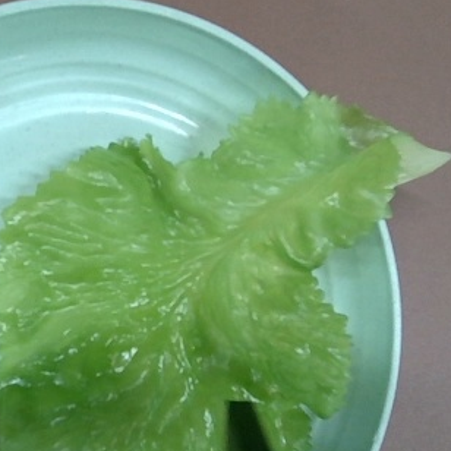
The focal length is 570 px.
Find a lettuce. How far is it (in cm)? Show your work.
Position in the image: (177, 336)
Opposite edges: (1, 222), (351, 374)
Apparent size = sqrt((351 - 1)**2 + (374 - 222)**2) = 382 px
Actual size ~ 11.2 cm
Distance from the camera = focal length * actual size / apparent size = 570 * 11.2 / 382 = 16.7 cm
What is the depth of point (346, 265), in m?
0.20
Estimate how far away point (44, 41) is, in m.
0.17
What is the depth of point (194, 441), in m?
0.18
